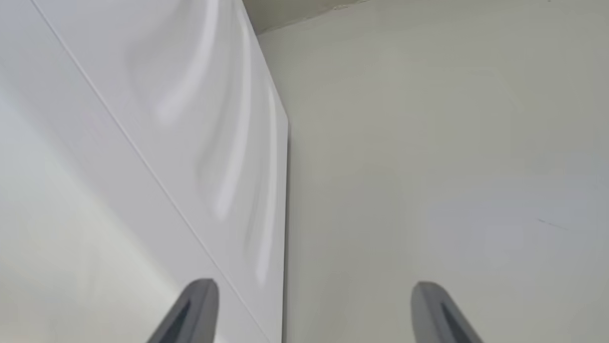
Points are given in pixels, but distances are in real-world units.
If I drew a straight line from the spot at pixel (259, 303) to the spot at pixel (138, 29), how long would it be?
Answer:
roughly 0.227 m
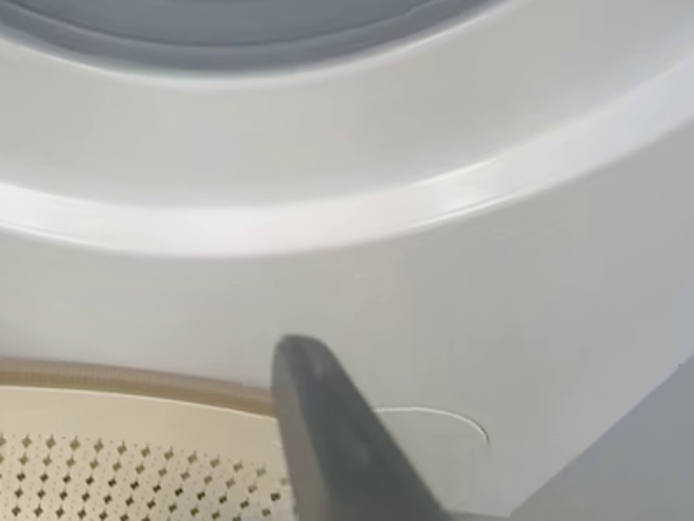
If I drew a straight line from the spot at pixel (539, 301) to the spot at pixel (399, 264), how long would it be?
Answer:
roughly 0.071 m
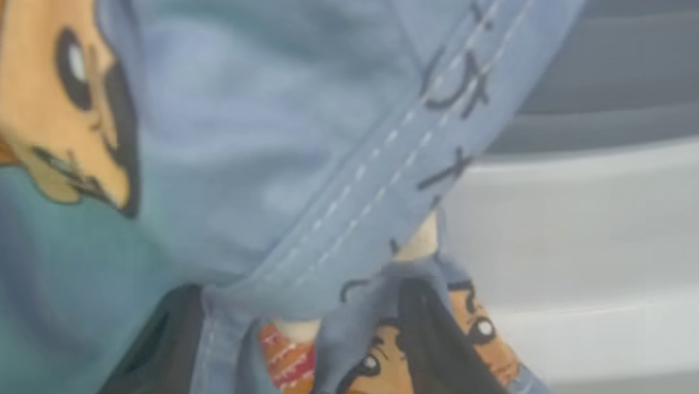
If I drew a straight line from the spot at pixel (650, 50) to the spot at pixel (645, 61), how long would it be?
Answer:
roughly 0.003 m
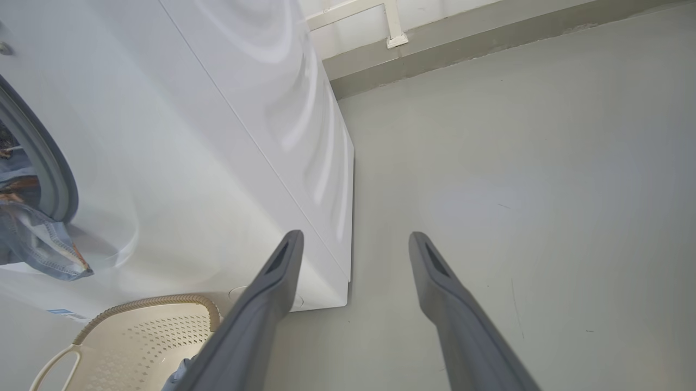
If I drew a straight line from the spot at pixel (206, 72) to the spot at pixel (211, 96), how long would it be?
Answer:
roughly 0.018 m
